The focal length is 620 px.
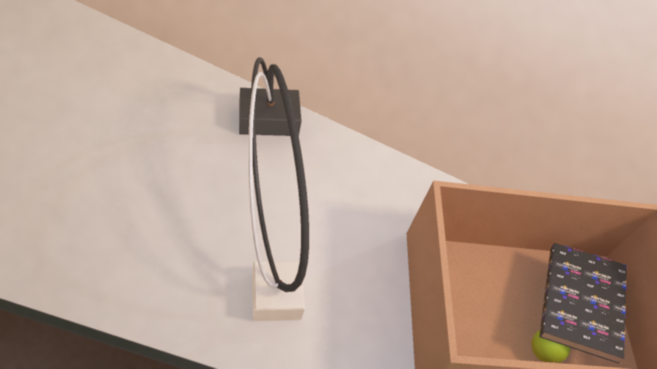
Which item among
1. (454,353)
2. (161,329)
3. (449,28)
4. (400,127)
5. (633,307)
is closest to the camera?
(454,353)

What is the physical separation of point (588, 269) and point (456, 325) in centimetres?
24.8

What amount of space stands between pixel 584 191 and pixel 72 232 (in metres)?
1.149

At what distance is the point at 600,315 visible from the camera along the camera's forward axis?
3.289 feet

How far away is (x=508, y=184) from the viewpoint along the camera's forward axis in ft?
5.232

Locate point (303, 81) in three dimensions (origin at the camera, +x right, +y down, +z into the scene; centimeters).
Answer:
(-6.8, -27.5, 165.1)

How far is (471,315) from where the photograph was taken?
1.058 meters

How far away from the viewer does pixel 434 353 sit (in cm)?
90.0

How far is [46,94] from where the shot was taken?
3.902ft

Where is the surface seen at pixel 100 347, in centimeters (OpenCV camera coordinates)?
(-16.7, 12.0, 45.4)

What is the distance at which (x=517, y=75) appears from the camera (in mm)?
1345

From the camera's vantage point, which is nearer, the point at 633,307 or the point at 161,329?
the point at 161,329

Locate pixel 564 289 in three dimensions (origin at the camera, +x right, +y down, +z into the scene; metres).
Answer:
(0.393, 0.175, 1.030)

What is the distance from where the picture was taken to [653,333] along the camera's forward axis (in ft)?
3.338

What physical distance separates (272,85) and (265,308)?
1.408ft

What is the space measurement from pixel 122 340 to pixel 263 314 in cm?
53.7

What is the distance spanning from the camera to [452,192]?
1.008 meters

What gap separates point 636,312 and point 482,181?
0.617 metres

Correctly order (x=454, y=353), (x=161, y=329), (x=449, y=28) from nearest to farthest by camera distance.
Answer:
(x=454, y=353)
(x=161, y=329)
(x=449, y=28)

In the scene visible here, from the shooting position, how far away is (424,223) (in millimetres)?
1021

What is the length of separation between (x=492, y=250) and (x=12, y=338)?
2.788 feet

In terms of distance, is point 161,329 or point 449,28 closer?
point 161,329
